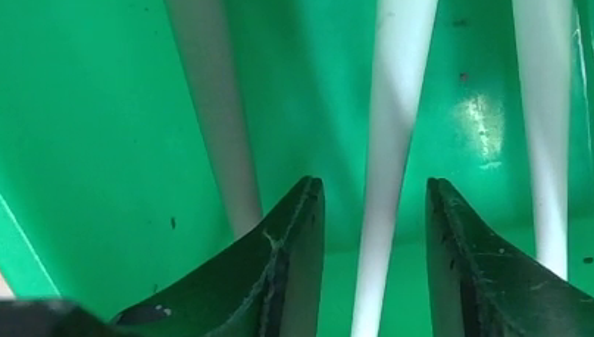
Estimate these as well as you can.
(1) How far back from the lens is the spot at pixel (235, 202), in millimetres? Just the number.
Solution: 150
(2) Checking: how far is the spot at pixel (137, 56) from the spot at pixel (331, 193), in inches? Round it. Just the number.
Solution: 3
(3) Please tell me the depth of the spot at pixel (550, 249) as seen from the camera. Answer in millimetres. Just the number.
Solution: 135
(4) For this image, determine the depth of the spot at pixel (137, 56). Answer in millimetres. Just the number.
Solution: 132
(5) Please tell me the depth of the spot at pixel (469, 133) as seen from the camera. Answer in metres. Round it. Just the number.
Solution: 0.17
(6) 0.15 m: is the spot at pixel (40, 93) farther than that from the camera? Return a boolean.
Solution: false
